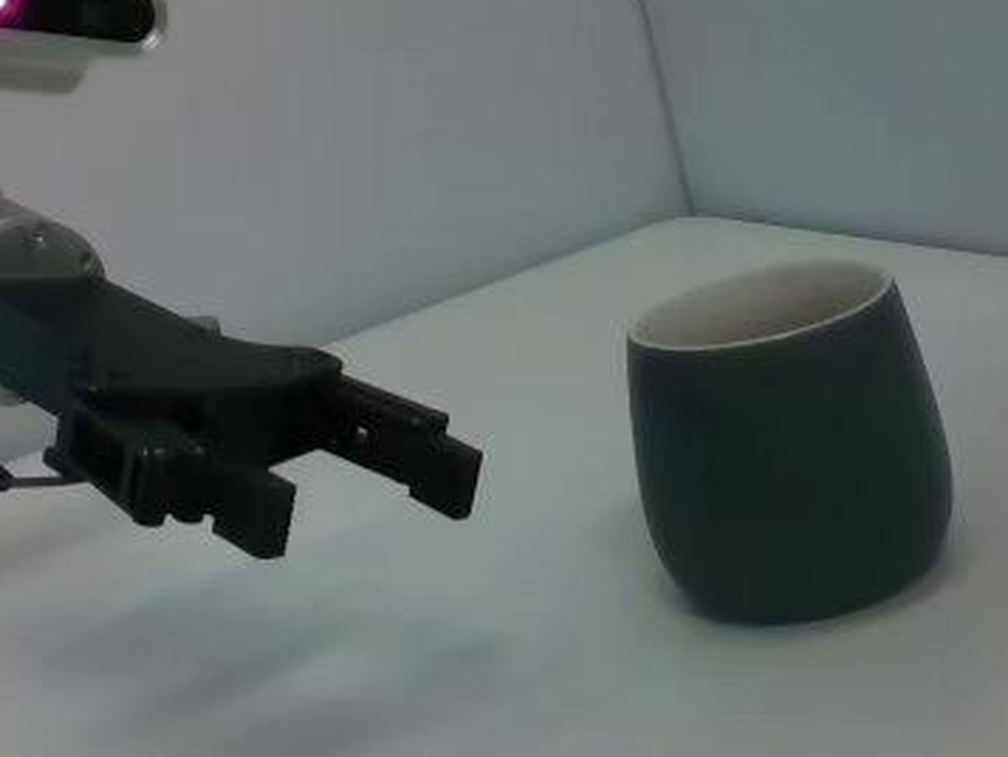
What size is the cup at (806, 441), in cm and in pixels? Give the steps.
Real size ≈ 9.0 cm
Edge pixels: (640, 479), (938, 412)
Size in pixels = √((938 - 640)² + (479 - 412)²) = 305 px
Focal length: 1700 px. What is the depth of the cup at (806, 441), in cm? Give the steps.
Distance from the camera = focal length · real size / size in pixels = 1700 · 9.0 / 305 = 50.2 cm
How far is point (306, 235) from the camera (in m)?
0.918
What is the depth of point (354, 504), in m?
0.685
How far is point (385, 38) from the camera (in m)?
0.915
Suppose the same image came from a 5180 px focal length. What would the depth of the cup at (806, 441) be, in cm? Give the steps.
Distance from the camera = focal length · real size / size in pixels = 5180 · 9.0 / 305 = 152.9 cm
